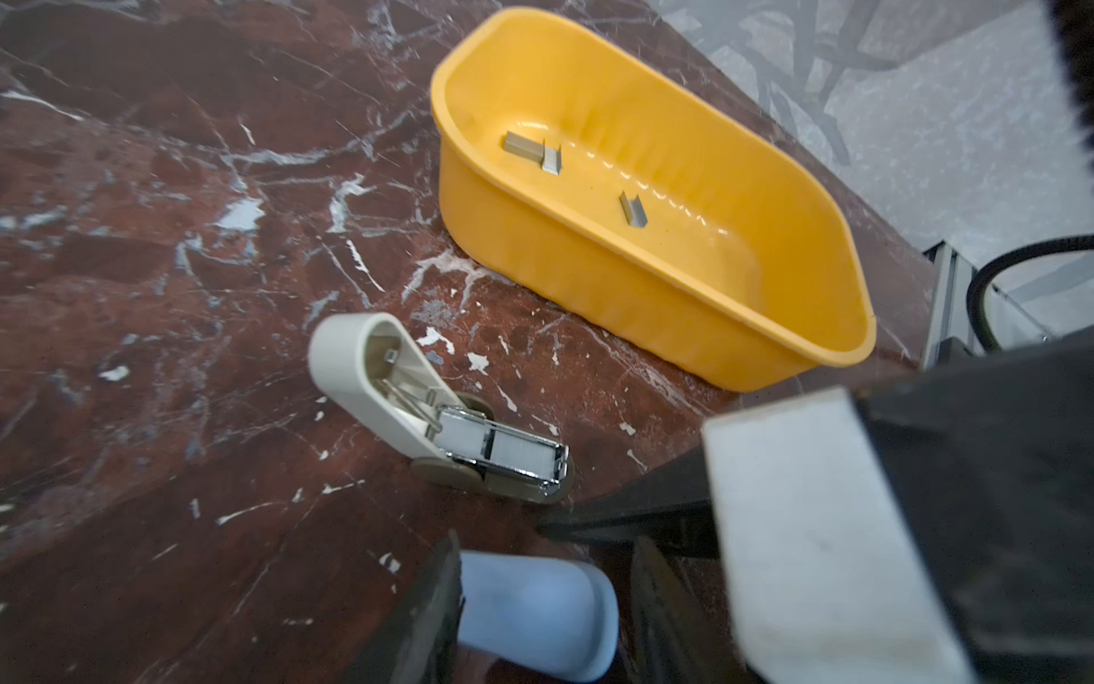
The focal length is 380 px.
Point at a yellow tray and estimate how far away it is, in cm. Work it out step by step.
Location: (592, 277)
Opposite edges: (430, 89), (875, 335)
Size in pixels = √((875 - 430)² + (335 - 89)²) = 508 px
Real size ≈ 23.4 cm
Depth = focal length · real size / size in pixels = 380 · 23.4 / 508 = 17.5 cm
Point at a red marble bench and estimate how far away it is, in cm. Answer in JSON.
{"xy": [149, 296], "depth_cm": 14.8}
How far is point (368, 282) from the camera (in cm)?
18.3
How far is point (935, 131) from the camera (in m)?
0.450
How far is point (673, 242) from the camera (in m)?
0.276
